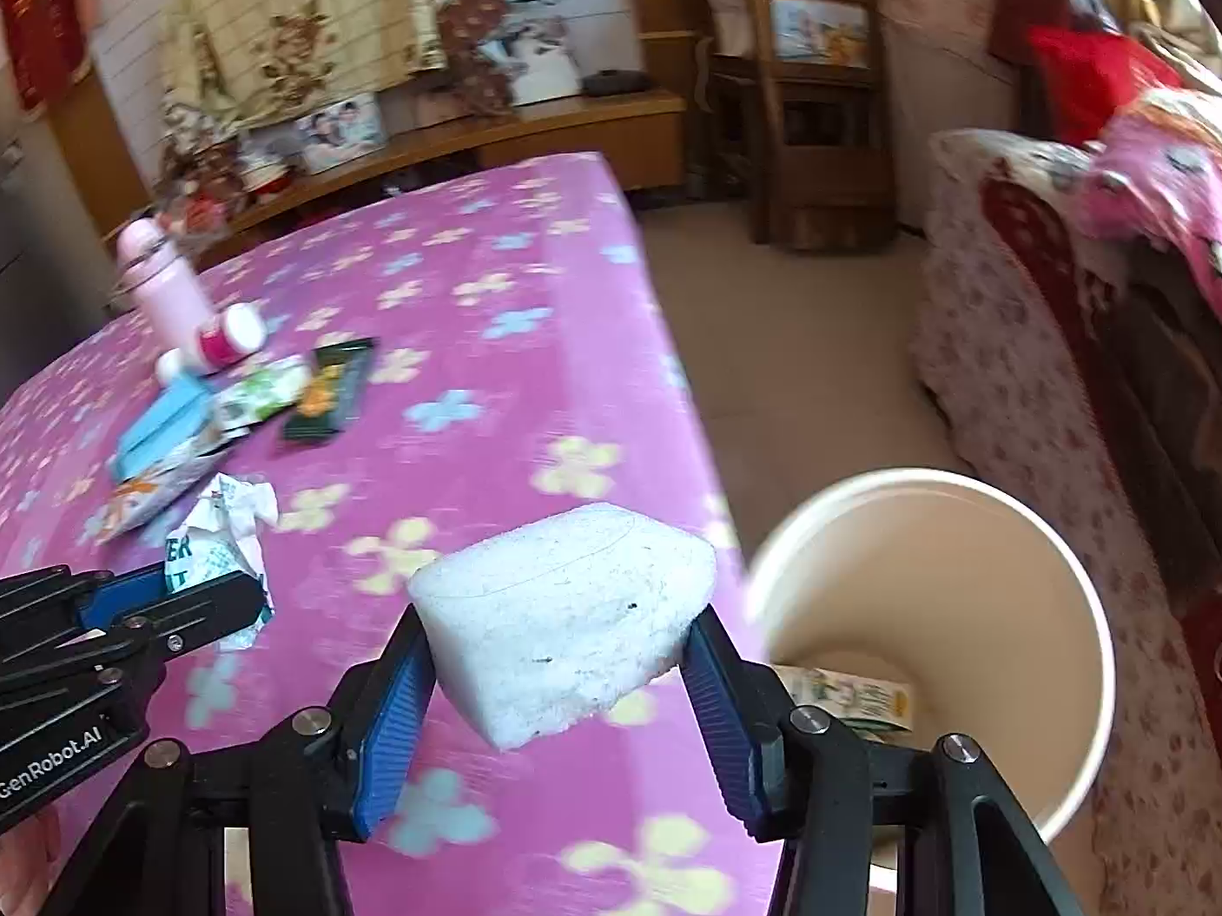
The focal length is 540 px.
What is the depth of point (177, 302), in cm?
40.9
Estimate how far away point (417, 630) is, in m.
0.10
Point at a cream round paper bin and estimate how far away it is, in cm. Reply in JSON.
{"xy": [921, 576], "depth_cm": 34.0}
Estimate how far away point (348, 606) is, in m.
0.23
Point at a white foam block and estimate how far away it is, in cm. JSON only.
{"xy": [549, 619], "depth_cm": 10.1}
